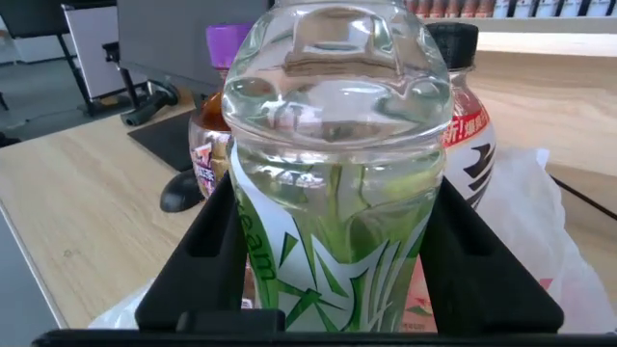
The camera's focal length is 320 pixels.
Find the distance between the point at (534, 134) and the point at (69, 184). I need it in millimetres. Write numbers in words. six hundred thirty millimetres
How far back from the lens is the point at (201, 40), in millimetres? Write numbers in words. four hundred eighteen millimetres
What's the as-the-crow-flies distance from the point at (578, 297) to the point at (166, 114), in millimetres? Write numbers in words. six hundred eighty-eight millimetres
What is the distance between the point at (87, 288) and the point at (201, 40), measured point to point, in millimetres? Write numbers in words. three hundred seventeen millimetres
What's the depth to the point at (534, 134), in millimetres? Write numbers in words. three hundred ninety-eight millimetres
